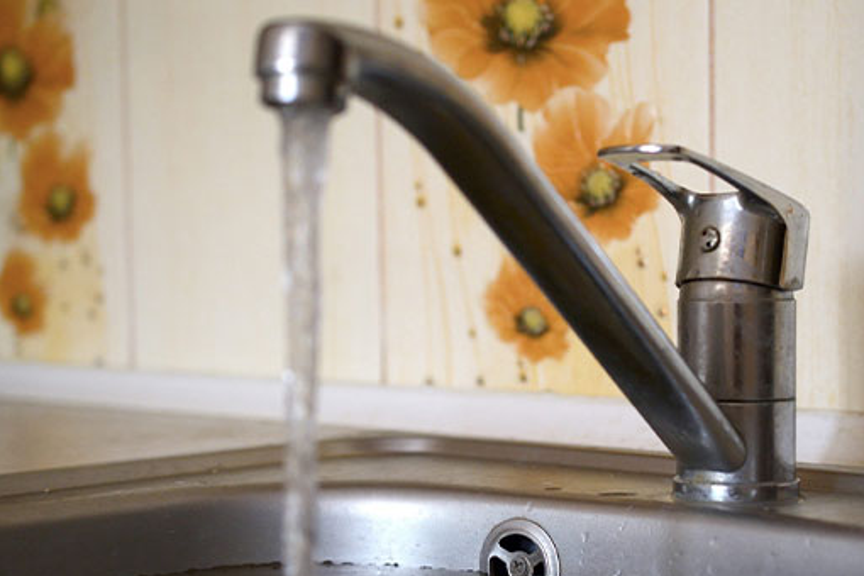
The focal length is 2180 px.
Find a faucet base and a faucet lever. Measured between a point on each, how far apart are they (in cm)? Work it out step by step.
Faucet base: pixel (734, 492), depth ~ 87.2 cm
Faucet lever: pixel (739, 182), depth ~ 84.9 cm
Offset across the image ~ 12.2 cm
Depth offset = 87.2 - 84.9 = 2.3 cm
Straight-line distance = sqrt(offset across the image**2 + depth offset**2) = sqrt(12.2**2 + 2.3**2) = 12.4 cm
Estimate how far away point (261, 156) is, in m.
1.263
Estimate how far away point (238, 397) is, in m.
1.275
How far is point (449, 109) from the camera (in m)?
0.727
